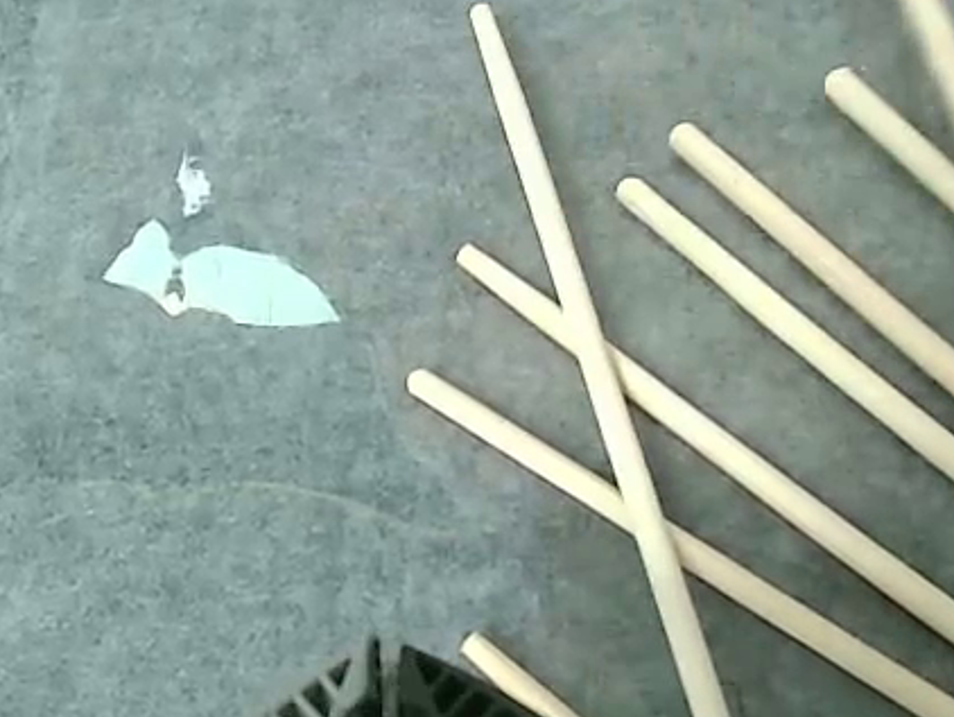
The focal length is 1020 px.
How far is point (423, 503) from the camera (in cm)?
17.9
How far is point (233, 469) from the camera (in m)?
0.19
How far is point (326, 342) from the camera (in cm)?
18.9
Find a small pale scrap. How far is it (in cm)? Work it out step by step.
Position in the image: (249, 288)
Opposite edges: (216, 314), (236, 246)
Apparent size = √((236 - 216)² + (314 - 246)²) = 71 px
Actual size ≈ 1.4 cm
Depth = focal length × actual size / apparent size = 1020 × 1.4 / 71 = 20.1 cm
